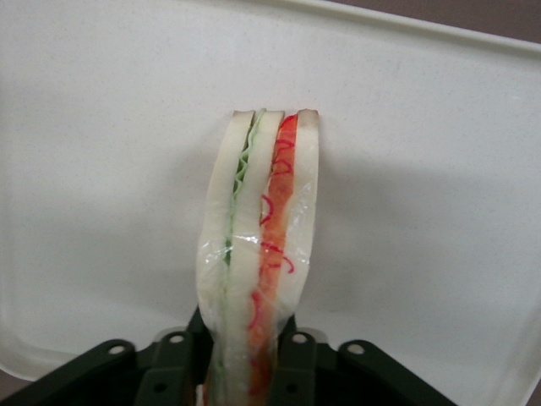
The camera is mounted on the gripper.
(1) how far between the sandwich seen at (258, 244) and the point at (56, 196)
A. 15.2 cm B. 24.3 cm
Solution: A
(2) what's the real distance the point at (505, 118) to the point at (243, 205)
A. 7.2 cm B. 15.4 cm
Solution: B
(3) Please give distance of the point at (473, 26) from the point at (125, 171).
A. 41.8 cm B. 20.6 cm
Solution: B
